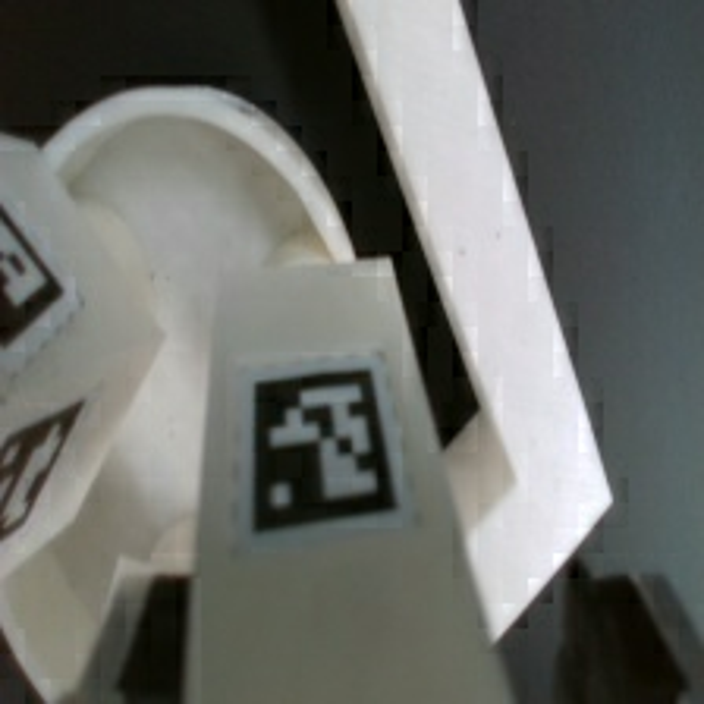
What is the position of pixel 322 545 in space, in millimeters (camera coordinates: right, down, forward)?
(-5, 17, 74)

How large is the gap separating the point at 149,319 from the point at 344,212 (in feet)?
0.18

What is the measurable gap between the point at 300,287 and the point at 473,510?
0.06 metres

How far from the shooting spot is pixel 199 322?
0.14 metres

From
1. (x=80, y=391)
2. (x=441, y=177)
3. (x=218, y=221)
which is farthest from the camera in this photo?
(x=218, y=221)

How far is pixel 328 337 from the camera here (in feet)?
0.32

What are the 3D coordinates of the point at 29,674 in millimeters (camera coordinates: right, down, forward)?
(-87, 49, 132)

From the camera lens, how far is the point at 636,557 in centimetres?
17.1

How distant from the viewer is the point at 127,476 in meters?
0.14

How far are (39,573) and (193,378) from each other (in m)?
0.05

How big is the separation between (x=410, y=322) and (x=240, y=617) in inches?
3.59

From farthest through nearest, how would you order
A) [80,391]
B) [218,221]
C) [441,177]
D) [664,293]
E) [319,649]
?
[664,293] > [218,221] > [441,177] > [80,391] > [319,649]

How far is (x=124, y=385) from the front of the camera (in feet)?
0.37

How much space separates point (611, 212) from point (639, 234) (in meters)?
0.01

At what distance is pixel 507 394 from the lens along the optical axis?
12.5 centimetres

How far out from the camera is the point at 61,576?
14.3cm

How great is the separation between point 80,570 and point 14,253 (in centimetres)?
7.6

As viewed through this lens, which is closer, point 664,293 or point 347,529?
point 347,529

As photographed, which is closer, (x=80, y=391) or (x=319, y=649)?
(x=319, y=649)

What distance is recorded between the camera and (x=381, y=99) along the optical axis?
0.365ft

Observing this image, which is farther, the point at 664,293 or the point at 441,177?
the point at 664,293

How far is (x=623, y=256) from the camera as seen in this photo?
15.4 centimetres

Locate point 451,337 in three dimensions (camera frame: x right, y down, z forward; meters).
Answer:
(0.029, -0.001, 0.152)
